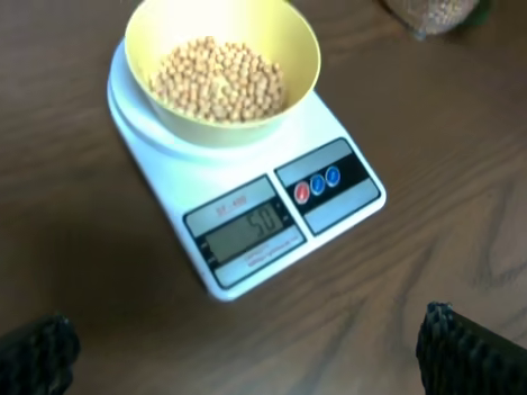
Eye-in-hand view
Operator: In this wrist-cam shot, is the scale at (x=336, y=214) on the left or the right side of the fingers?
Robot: right
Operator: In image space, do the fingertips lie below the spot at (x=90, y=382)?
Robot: no
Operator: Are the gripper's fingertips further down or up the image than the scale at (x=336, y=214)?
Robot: down
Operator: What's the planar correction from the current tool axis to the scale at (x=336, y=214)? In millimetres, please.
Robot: 63 to the right, then 50 down
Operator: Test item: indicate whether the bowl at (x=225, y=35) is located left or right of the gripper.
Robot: left
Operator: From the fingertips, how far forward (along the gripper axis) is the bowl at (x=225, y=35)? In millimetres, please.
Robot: 230
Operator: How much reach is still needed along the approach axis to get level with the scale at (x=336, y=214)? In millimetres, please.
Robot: 162
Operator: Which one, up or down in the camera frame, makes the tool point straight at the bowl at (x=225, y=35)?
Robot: up
